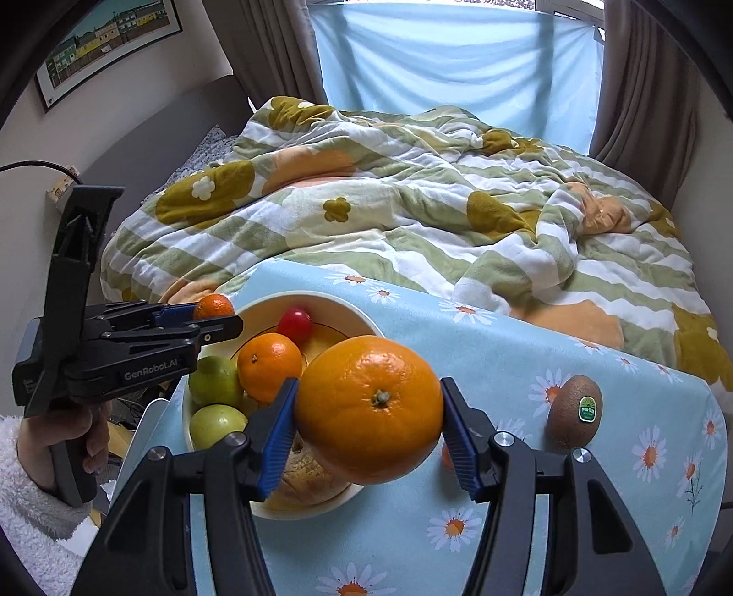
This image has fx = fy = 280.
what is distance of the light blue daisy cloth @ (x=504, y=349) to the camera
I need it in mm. approx. 238 millimetres
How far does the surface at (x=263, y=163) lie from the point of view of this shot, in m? approx. 0.674 metres
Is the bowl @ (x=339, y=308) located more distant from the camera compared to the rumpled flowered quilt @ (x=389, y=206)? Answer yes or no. no
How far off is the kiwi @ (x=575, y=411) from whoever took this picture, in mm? approx. 163 millimetres
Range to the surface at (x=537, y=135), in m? approx. 0.937 metres
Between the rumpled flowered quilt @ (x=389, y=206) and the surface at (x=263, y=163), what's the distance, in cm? approx. 39.2 centimetres
